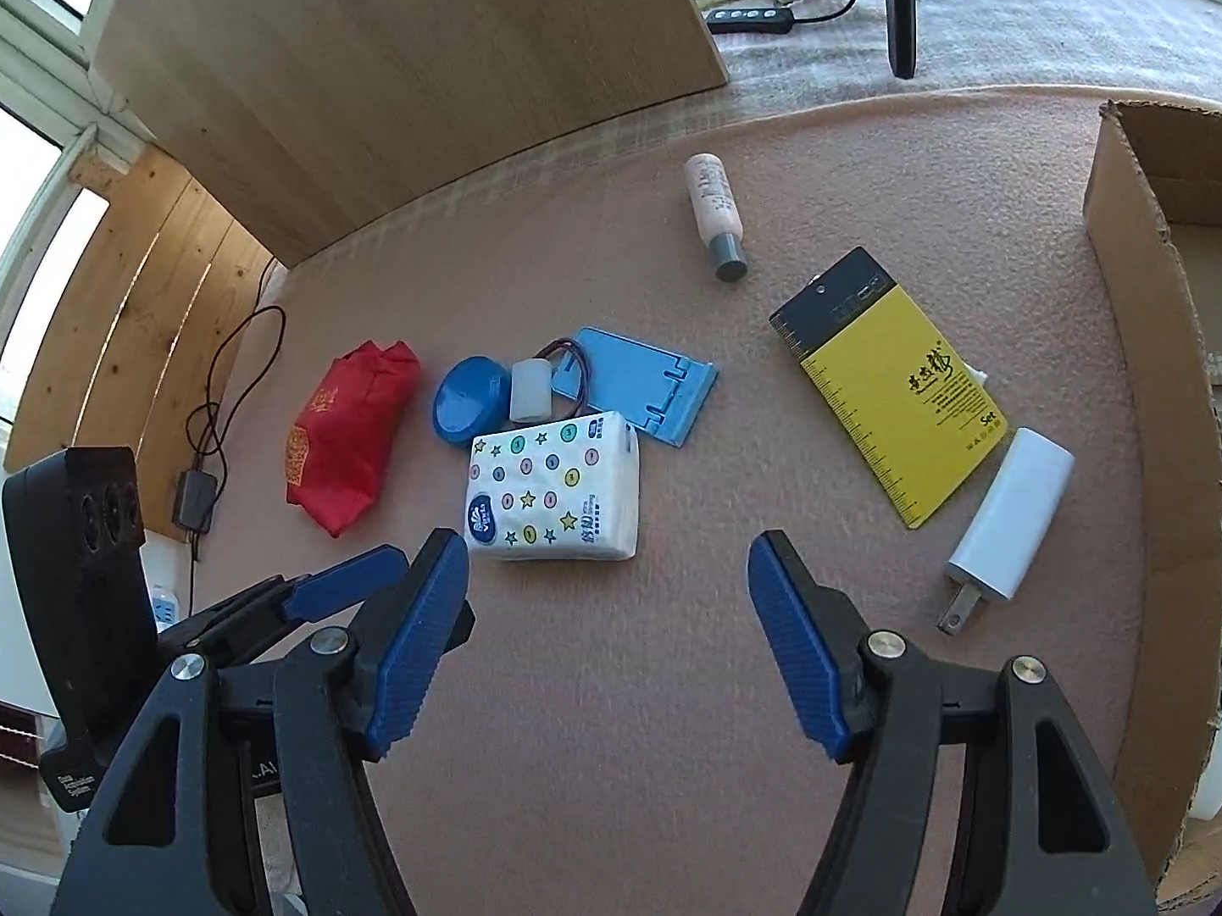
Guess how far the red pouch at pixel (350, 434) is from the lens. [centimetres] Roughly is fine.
27

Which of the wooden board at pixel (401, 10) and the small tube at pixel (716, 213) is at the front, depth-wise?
small tube

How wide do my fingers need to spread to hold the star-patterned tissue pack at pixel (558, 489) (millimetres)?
55

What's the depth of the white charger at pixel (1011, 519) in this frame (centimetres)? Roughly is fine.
11

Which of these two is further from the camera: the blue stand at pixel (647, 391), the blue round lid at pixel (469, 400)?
blue round lid

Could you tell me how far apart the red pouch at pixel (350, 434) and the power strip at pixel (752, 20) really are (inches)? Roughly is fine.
15

